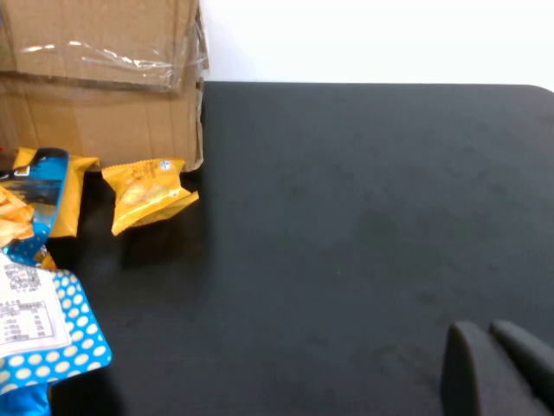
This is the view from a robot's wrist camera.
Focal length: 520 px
Say which is nearer to the lens: the point at (61, 367) or the black table seen at (363, 217). -> the point at (61, 367)
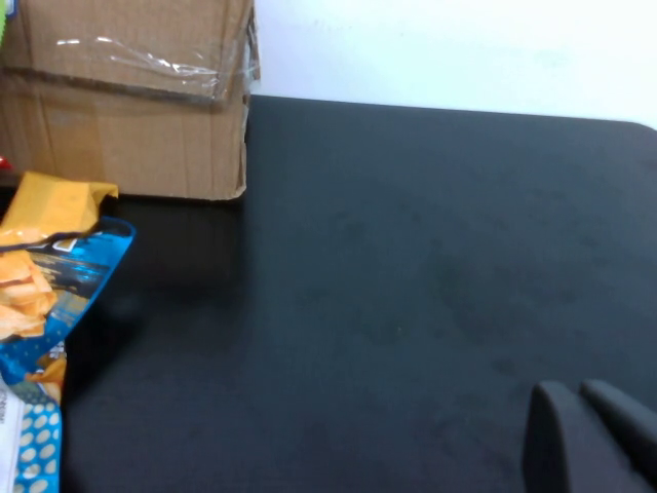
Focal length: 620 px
Say which is nearer to the lens: the point at (622, 219) or the table seen at (411, 258). -> the table seen at (411, 258)
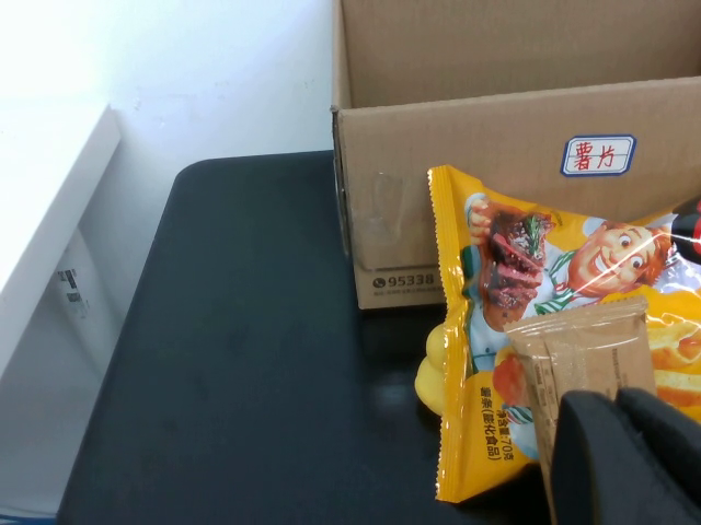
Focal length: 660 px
Say which is nearer to the lens: the brown packet seen at (581, 354) or the point at (232, 393). -> the brown packet seen at (581, 354)
